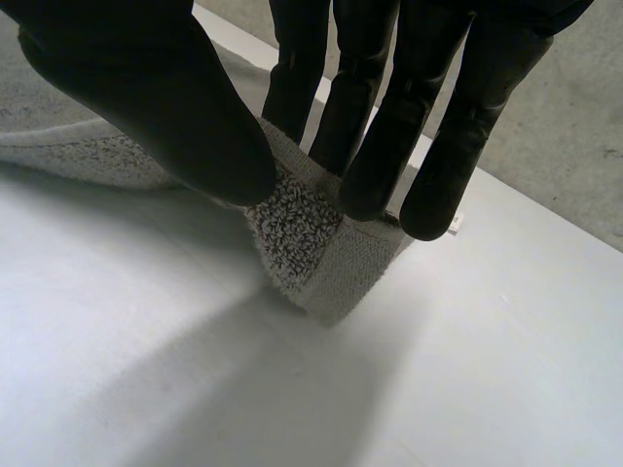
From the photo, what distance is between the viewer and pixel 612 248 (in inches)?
21.56

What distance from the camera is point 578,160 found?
0.554 m

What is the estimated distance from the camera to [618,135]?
0.521 m

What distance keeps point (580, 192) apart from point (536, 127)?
115 mm

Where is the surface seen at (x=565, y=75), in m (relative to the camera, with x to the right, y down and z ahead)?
(0.360, -0.217, 0.532)

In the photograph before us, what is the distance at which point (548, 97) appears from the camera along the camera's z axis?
0.550 metres

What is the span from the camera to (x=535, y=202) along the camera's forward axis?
1.905ft

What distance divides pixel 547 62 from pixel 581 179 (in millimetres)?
176

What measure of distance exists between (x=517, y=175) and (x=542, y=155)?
4.5 centimetres

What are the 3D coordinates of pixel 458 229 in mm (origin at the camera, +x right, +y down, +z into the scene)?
(174, -1, 441)

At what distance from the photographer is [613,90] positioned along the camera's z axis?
1.670 ft

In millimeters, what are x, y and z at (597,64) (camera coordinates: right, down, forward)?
(388, -223, 510)

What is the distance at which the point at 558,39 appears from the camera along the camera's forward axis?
0.525 m

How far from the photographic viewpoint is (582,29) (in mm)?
508

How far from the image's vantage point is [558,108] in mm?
548

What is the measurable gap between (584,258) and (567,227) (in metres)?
0.065
